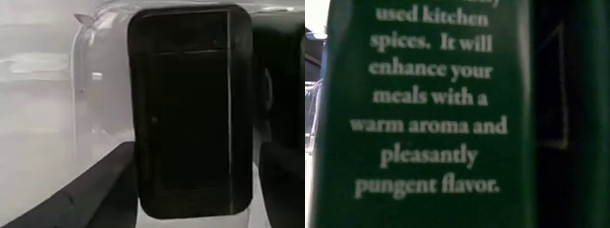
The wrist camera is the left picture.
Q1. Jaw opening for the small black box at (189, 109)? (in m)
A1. ~0.031 meters

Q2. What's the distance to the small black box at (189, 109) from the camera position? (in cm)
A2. ~9.7 centimeters

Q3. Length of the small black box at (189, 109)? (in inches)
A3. ~2.2 inches

